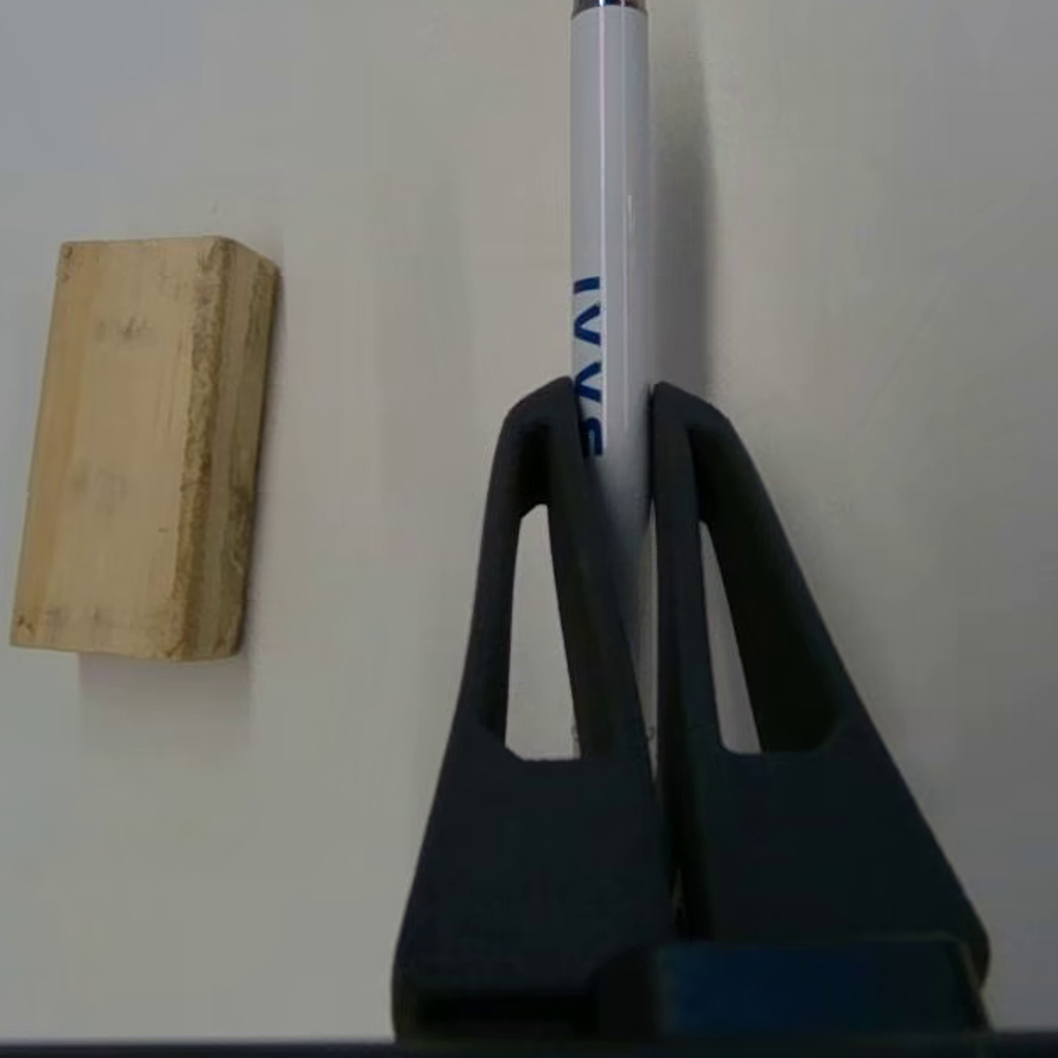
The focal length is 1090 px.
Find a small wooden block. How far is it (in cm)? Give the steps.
Position in the image: (145, 445)
Edge pixels: (125, 655), (169, 238)
Apparent size = sqrt((169 - 125)^2 + (655 - 238)^2) = 419 px
Actual size: about 5.8 cm
Distance from the camera = focal length * actual size / apparent size = 1090 * 5.8 / 419 = 15.1 cm
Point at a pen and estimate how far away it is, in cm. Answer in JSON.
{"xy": [612, 181], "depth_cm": 11.8}
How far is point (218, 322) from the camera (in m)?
0.15
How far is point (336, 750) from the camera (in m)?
0.15
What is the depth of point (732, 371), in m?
0.14
